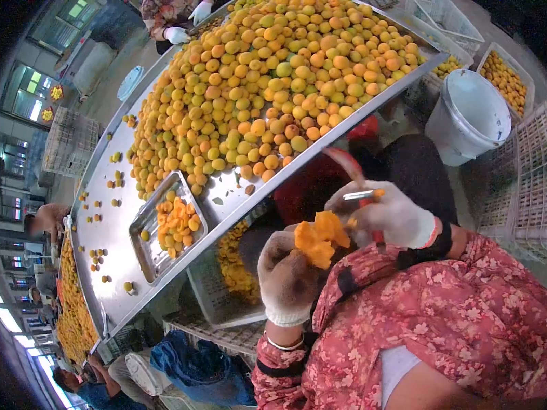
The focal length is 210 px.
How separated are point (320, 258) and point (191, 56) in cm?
62.2

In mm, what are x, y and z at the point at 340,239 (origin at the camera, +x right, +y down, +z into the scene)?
(78, 41, 235)

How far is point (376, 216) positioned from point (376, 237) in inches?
3.34

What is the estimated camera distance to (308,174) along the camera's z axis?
26.21 inches

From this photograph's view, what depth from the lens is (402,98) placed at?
740 mm

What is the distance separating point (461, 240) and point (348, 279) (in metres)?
0.216

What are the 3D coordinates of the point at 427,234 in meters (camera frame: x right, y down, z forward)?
(0.194, 0.038, 0.212)

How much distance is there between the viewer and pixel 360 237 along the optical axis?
0.261m

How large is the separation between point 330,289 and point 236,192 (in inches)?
13.70

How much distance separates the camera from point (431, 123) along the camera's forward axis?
0.675 metres

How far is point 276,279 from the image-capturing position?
0.716ft

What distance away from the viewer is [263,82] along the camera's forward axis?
54.1cm

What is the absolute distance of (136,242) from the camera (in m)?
0.676

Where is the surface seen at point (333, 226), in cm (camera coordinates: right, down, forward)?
(6.7, 2.4, 22.5)

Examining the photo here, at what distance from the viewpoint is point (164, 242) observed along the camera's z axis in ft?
2.024

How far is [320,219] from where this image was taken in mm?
222

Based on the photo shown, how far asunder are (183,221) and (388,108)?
38.61 inches
